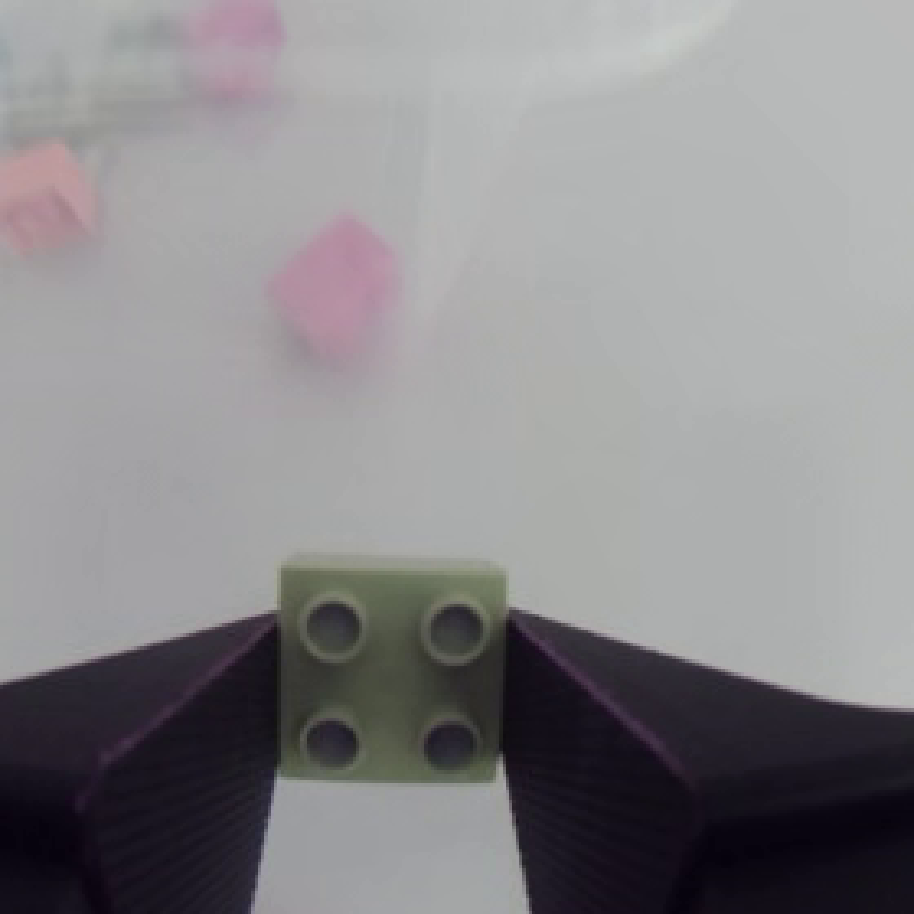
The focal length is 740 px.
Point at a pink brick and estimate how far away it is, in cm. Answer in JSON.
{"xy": [334, 288], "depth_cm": 18.8}
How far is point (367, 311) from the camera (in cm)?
22.1
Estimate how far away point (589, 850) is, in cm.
6.1
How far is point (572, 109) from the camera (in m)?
0.242
